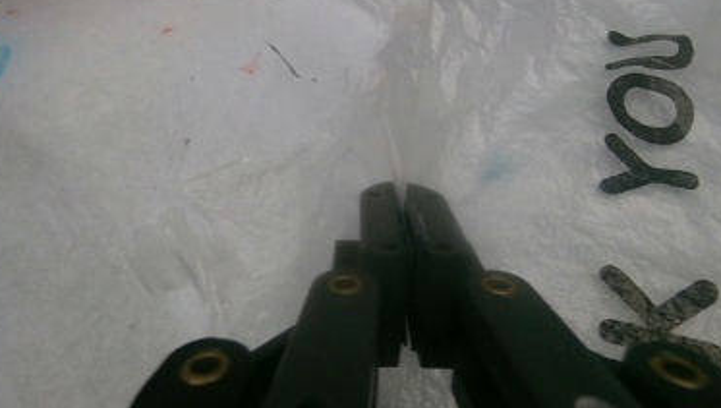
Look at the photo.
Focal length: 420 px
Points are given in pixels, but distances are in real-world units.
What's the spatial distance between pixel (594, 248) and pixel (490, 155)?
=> ~0.040m
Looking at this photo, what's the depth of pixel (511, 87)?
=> ~0.143m
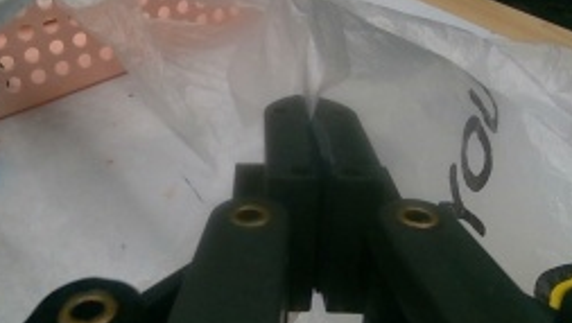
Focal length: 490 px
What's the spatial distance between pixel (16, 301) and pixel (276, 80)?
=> ~0.158m
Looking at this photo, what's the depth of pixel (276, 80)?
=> ~0.135m
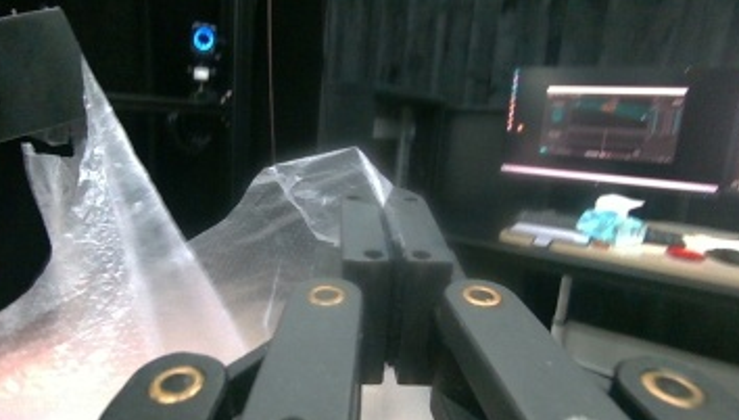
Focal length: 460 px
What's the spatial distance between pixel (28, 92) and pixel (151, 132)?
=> ~1.423m
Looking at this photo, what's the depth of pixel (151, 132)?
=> ~1.368m
